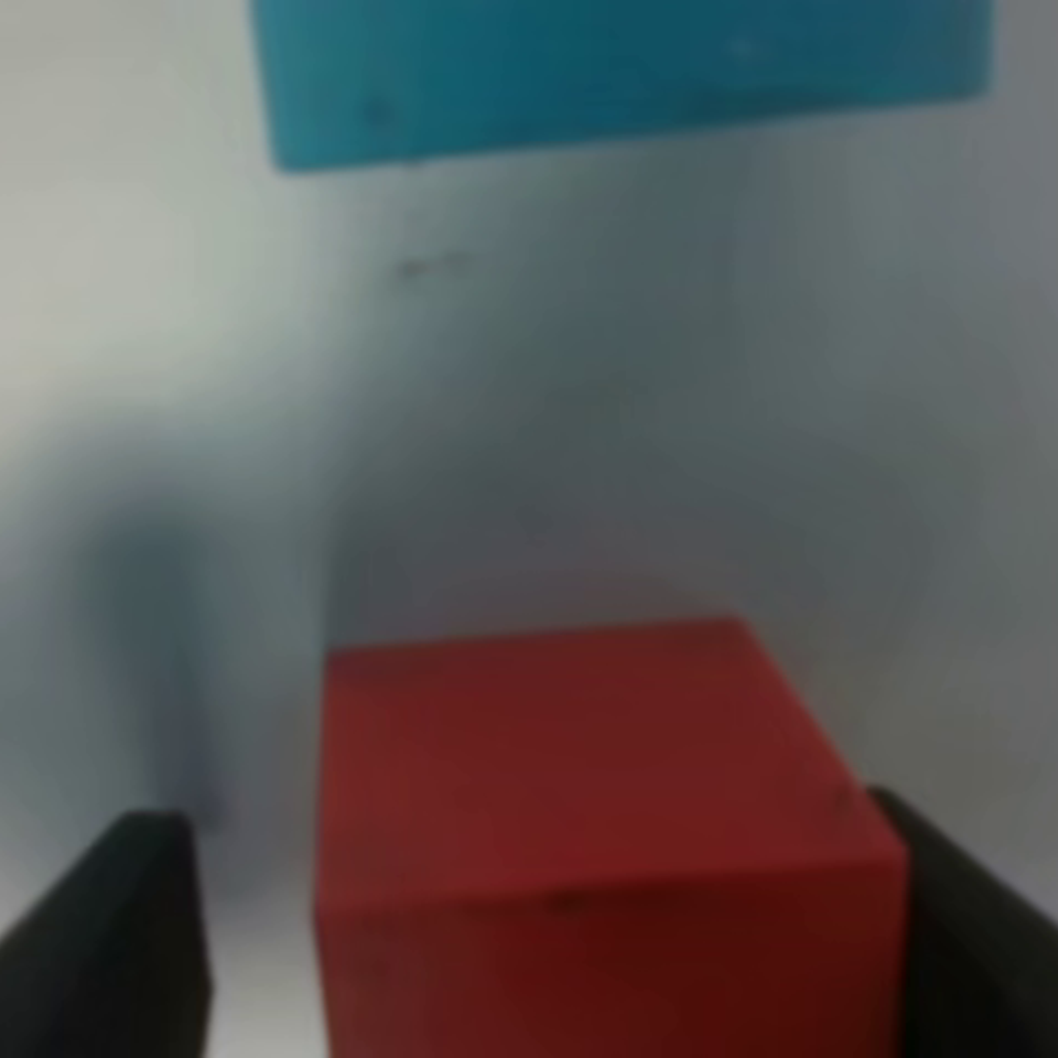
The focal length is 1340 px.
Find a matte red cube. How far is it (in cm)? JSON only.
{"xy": [587, 816], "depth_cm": 9.8}
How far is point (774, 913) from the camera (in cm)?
9.2
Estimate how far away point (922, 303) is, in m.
0.121
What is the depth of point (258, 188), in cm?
11.4
